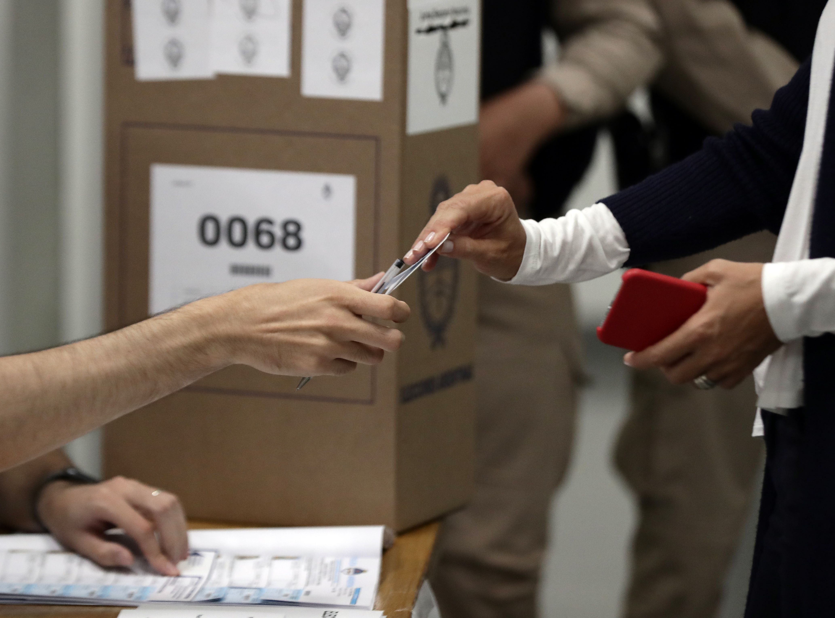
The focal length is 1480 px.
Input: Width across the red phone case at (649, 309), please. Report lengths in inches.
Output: approx. 2.8 in
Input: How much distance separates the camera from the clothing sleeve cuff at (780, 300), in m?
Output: approx. 1.322 m
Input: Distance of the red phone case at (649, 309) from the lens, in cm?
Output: approx. 136.4 cm
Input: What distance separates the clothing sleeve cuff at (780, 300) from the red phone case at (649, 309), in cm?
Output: approx. 11.9 cm
